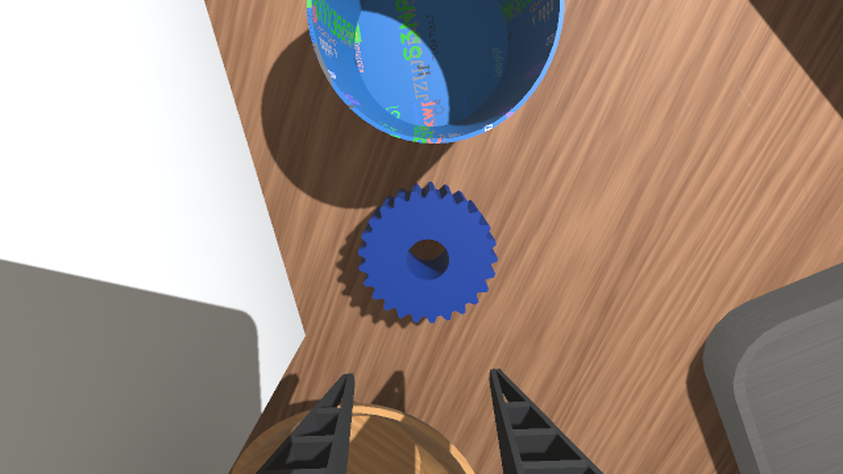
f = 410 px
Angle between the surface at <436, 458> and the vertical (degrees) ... 45
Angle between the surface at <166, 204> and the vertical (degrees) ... 0
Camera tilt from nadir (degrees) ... 15
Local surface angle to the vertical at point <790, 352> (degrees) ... 90
